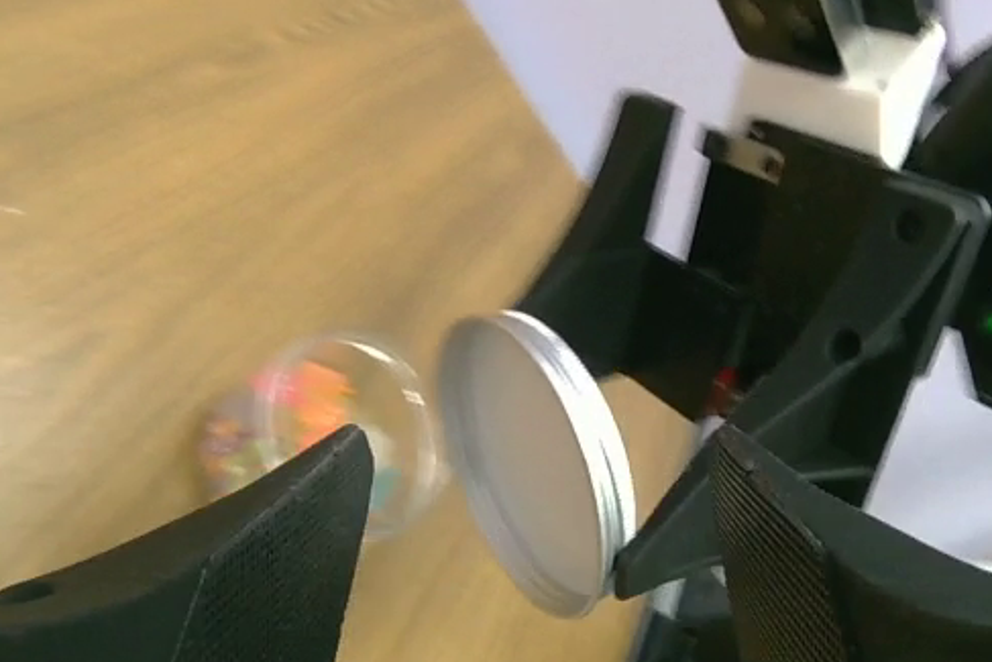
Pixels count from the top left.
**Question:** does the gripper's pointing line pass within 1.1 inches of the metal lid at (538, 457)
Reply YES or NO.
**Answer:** NO

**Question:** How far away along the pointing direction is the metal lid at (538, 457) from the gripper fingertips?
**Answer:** 2.4 centimeters forward.

